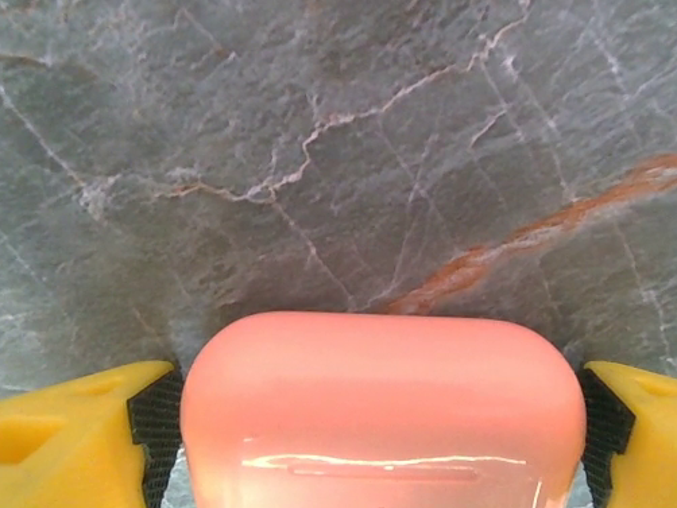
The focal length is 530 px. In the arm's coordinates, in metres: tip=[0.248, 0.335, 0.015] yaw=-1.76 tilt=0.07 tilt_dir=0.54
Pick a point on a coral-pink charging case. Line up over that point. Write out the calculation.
Coral-pink charging case: at (380, 407)
Spot straight below the gripper: (377, 385)
Error right in the picture ≈ 0.002 m
Error up in the picture ≈ 0.013 m, ignoring height (the point only appears below the landing spot because of the viewpoint)
Picture right, in the arm's axes = (cos(yaw), sin(yaw)) = (cos(-1.76), sin(-1.76)) = (-0.188, -0.982)
Picture up, in the arm's axes = (-sin(yaw), cos(yaw)) = (0.982, -0.188)
Move = error right × picture right + error up × picture up = 0.002 × (-0.188, -0.982) + 0.013 × (0.982, -0.188) = (0.012, -0.004) m
Goal = tip + move = (0.248, 0.335) + (0.012, -0.004) = (0.260, 0.331) m
Length of the move = √(0.012² + (-0.004)²) = 0.013 m
Lined up before moving (within 0.02 m)? 0.013 < 0.02, so yes
